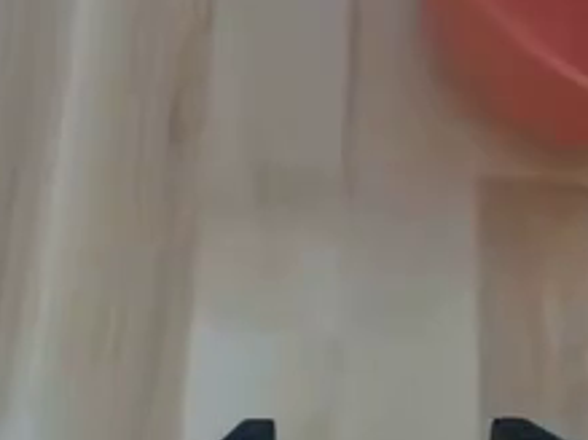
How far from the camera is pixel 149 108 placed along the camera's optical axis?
0.281m

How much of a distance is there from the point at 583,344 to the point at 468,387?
42 mm

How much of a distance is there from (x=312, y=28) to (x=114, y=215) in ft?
0.308

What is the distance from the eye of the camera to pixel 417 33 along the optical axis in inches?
12.01

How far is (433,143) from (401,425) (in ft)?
0.310

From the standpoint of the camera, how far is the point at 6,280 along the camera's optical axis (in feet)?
0.839

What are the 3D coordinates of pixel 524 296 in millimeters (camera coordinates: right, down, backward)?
(74, 25, -277)

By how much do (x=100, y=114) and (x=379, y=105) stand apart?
90 mm

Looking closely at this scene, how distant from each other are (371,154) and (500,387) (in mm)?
85

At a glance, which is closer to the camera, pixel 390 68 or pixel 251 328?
pixel 251 328

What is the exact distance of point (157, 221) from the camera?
26.8 cm

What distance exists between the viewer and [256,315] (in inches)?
10.33

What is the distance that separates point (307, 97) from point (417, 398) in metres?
0.104

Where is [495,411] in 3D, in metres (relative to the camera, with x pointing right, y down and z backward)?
(0.062, 0.059, -0.262)

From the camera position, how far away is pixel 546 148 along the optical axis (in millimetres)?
297

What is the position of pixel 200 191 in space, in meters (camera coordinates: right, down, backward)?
(-0.029, -0.008, -0.274)

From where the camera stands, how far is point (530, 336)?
272mm

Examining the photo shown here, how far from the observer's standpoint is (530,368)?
26.8 centimetres

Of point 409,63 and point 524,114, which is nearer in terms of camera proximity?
point 524,114

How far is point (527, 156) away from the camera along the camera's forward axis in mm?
295

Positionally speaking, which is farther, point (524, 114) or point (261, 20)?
point (261, 20)
